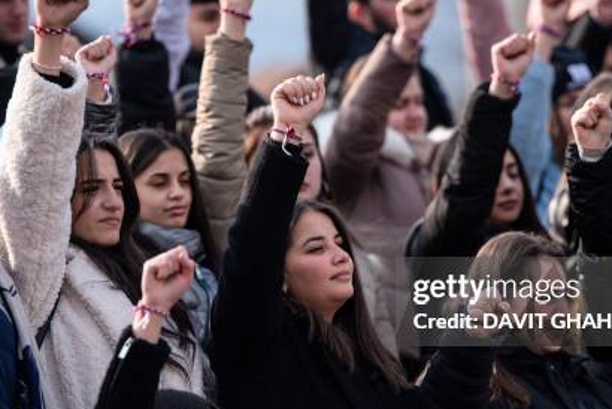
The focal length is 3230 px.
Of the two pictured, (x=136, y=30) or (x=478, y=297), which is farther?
(x=136, y=30)

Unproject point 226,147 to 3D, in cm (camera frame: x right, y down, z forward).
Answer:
(-27, -20, 1103)

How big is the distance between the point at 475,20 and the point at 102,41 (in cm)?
467

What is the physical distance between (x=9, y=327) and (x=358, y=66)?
15.1 ft

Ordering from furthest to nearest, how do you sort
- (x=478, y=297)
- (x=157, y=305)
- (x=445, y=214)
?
(x=445, y=214)
(x=478, y=297)
(x=157, y=305)

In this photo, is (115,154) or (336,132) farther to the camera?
(336,132)

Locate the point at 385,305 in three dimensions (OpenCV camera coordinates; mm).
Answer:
(289, 365, 11714)

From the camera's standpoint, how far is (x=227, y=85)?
11027 millimetres

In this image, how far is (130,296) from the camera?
367 inches

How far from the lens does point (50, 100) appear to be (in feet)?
28.9

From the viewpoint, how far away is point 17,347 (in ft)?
27.8

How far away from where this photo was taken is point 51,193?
29.1ft

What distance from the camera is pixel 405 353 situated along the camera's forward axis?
1152 centimetres

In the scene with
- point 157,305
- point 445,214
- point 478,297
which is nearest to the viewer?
point 157,305

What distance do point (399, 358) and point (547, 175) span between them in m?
2.46

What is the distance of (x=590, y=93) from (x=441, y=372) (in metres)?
3.43

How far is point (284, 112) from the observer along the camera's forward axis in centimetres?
903

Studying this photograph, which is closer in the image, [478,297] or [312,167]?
[478,297]

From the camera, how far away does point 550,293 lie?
32.9 ft

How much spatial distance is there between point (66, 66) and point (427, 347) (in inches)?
89.3

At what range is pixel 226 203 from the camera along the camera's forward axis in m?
11.1

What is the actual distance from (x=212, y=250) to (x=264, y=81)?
19.7 meters

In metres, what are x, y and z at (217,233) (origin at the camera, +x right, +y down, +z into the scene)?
(-0.31, 0.10, 11.14)
